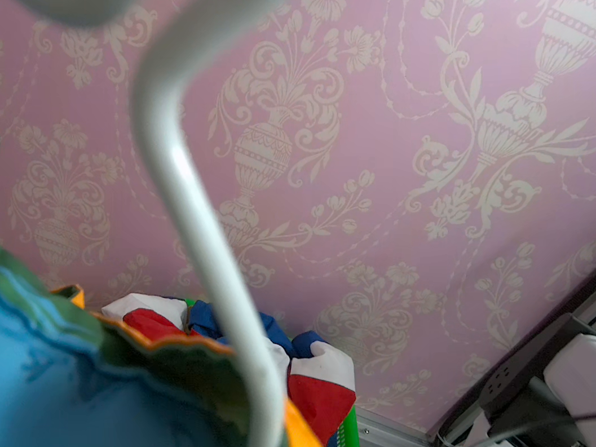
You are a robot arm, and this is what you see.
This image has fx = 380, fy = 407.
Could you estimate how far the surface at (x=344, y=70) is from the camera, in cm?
50.1 centimetres
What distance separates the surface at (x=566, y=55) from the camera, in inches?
19.6 inches
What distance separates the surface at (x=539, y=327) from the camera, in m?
0.684 metres
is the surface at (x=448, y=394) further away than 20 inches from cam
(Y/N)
Y
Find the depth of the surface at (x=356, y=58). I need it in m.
0.495 metres
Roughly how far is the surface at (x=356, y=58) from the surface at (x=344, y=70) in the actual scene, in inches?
0.7 inches
